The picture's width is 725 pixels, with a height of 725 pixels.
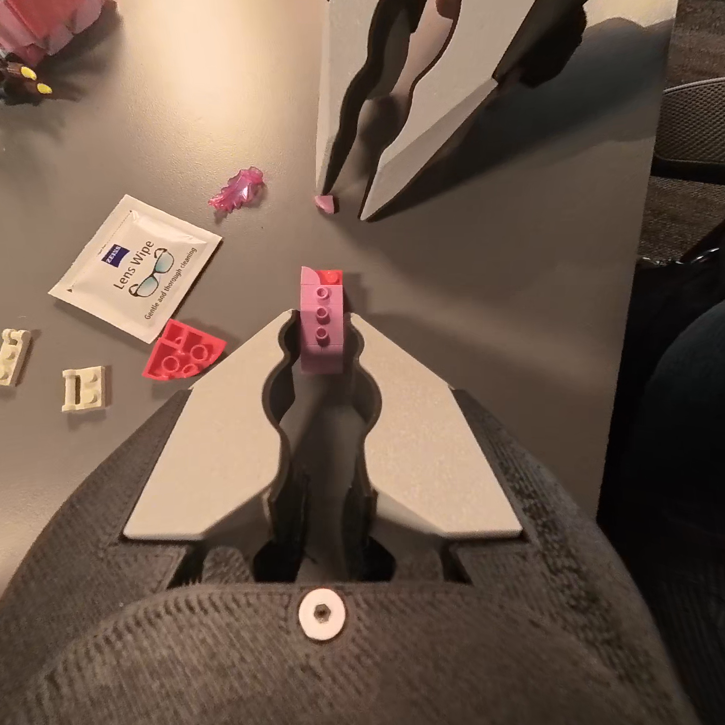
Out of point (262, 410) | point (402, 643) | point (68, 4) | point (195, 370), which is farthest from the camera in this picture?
point (68, 4)

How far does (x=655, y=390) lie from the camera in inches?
9.25

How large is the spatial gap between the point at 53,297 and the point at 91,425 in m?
0.059

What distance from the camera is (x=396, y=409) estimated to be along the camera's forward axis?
3.57 inches

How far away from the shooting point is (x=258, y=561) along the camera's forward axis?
12.9 centimetres

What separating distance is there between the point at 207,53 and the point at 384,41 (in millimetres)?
105

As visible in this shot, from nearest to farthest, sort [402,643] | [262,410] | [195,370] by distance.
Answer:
[402,643] < [262,410] < [195,370]

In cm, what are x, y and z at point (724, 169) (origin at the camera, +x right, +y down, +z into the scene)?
(24.3, -13.2, 28.2)

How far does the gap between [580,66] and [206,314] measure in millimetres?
223

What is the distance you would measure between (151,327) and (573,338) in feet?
0.558

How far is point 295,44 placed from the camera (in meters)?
0.192

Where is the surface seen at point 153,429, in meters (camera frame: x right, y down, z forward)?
(-0.046, 0.015, 0.079)

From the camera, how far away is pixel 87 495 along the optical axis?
0.214 ft

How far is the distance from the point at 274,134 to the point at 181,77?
0.197ft

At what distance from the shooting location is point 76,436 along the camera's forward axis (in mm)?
134

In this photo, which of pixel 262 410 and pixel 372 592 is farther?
pixel 262 410

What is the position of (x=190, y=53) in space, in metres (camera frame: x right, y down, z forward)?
(-0.089, -0.159, 0.185)

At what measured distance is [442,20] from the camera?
0.664ft

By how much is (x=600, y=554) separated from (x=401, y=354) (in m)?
0.062

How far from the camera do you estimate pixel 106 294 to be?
0.146 metres

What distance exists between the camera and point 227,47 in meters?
0.188

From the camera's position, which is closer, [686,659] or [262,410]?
[262,410]
